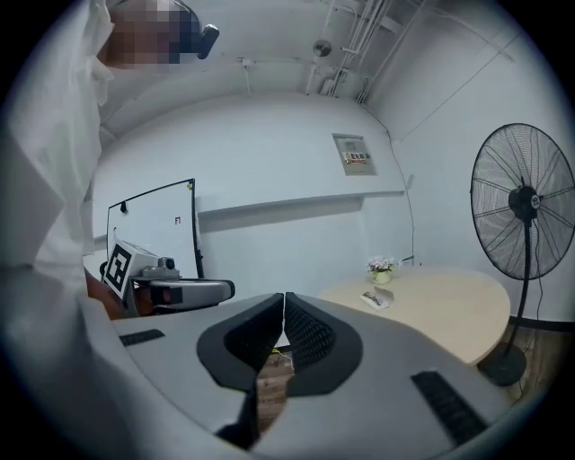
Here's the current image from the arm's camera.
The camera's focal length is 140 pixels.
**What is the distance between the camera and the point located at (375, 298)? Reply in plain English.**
Around 1.8 ft.

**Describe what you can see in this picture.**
Past your black gripper fingers is a white-walled room with a light wooden table holding a small pot of flowers, a large black fan, a whiteboard, and a person in white on the left holding a device with a black-and-white square marker.

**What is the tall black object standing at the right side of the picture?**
It is a black pedestal fan.

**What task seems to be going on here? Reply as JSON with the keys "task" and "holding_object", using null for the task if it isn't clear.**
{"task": null, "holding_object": false}

